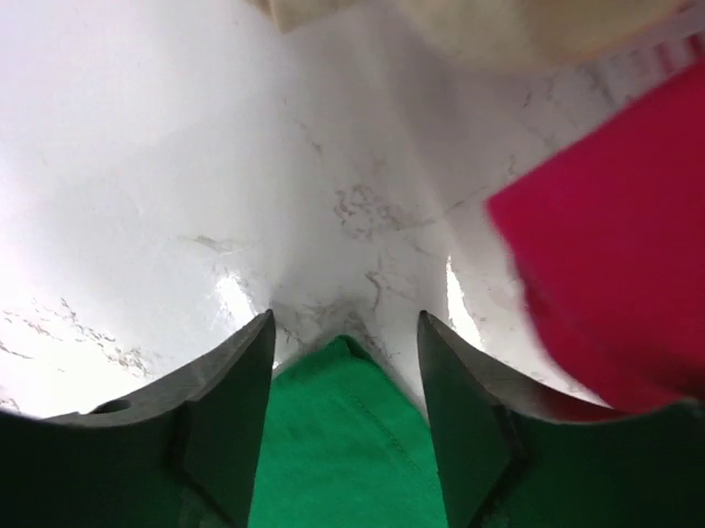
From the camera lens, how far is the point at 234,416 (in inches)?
3.86

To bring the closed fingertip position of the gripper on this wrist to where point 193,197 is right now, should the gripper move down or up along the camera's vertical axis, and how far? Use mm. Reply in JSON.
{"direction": "up", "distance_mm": 44}

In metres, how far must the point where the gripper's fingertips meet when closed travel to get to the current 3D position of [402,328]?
0.022

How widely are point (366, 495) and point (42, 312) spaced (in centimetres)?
14.1

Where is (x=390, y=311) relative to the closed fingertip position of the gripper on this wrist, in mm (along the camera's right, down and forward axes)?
(16, -4, 5)

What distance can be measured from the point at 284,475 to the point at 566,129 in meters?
0.161

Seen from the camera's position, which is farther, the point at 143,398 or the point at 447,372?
the point at 447,372

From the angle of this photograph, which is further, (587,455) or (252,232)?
(252,232)

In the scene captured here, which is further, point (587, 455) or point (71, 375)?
point (71, 375)

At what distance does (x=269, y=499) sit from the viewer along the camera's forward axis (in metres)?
0.170

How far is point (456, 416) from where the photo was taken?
9.7 cm

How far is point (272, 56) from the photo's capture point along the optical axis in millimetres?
134

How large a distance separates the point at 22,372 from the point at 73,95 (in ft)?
0.345

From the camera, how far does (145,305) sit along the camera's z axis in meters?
0.155

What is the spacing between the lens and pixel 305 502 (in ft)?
0.559

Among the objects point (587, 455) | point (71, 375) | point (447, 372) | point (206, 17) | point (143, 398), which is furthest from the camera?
point (71, 375)

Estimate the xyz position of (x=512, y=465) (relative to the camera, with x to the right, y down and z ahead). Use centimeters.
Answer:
(2.4, 3.0, 6.3)

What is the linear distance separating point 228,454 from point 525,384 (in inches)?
2.56

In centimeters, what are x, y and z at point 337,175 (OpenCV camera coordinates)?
(-0.4, -3.0, 14.2)

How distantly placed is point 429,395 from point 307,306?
5.2 centimetres

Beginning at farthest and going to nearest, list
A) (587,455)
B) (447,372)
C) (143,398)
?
(447,372)
(143,398)
(587,455)

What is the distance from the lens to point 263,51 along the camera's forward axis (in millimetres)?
134

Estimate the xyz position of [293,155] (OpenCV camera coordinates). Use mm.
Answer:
(-19, -36, 141)

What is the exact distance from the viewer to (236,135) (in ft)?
0.460

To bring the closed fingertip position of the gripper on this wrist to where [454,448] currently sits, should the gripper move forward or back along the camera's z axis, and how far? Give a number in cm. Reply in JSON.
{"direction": "back", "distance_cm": 4.9}

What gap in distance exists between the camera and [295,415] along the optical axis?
0.163 metres

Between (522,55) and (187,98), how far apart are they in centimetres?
10.6
